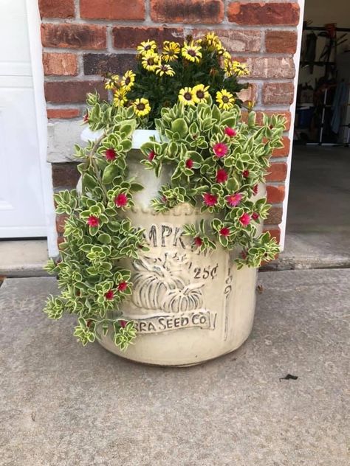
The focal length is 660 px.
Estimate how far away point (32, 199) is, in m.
2.292
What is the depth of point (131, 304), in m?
1.562
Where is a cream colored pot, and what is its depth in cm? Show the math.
Position in the image: (181, 285)
Opposite edges: (139, 133), (203, 360)
Size in the image = sqrt((203 - 139)^2 + (360 - 133)^2) = 236 px
Physical size ≈ 56.0 cm
Distance = focal length * physical size / size in the image = 660 * 56.0 / 236 = 156.6 cm
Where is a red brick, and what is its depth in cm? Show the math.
Position in the image: (143, 35)
Opposite edges: (113, 37), (183, 32)
Size in the image = sqrt((183 - 113)^2 + (37 - 32)^2) = 70 px
Physical size ≈ 19.2 cm
Distance = focal length * physical size / size in the image = 660 * 19.2 / 70 = 181.0 cm
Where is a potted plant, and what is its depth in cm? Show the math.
Position in the image: (168, 210)
Opposite edges: (145, 360), (192, 39)
Size in the image = sqrt((192 - 145)^2 + (360 - 39)^2) = 324 px
Physical size ≈ 74.1 cm
Distance = focal length * physical size / size in the image = 660 * 74.1 / 324 = 150.9 cm
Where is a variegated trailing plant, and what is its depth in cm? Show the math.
Position in the image: (195, 180)
Opposite edges: (44, 310), (250, 109)
Size in the image = sqrt((250 - 44)^2 + (310 - 109)^2) = 288 px
Physical size ≈ 63.9 cm
Distance = focal length * physical size / size in the image = 660 * 63.9 / 288 = 146.4 cm
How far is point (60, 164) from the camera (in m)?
1.925
